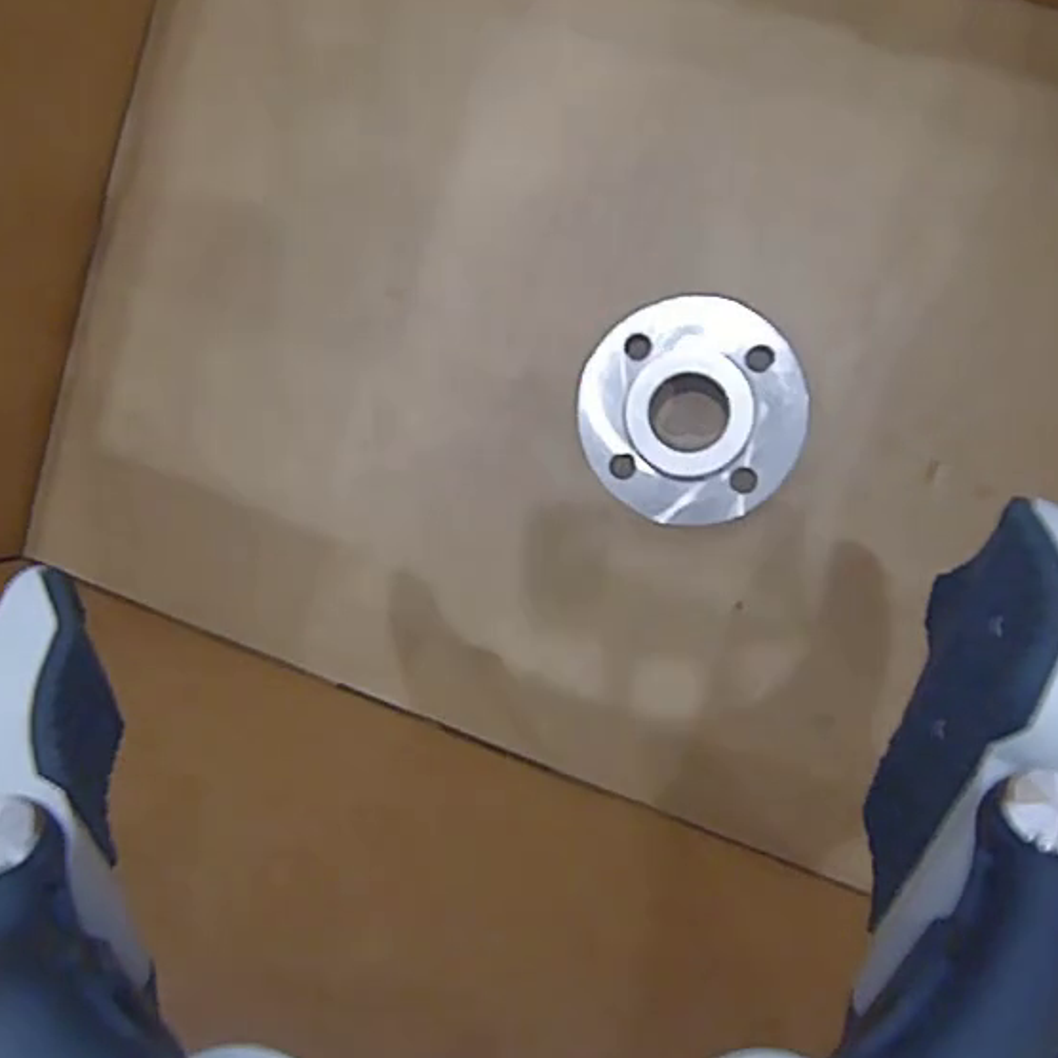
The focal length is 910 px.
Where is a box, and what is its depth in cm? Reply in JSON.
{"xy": [97, 69], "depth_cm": 23.9}
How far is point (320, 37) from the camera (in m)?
0.24
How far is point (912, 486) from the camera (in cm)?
22.3
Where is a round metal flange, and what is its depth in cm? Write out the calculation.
Location: (689, 396)
Opposite edges: (577, 410), (807, 410)
Apparent size = 807 - 577 = 230 px
Actual size ≈ 5.8 cm
Depth = focal length · actual size / apparent size = 910 · 5.8 / 230 = 22.9 cm
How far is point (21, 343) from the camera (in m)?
0.25
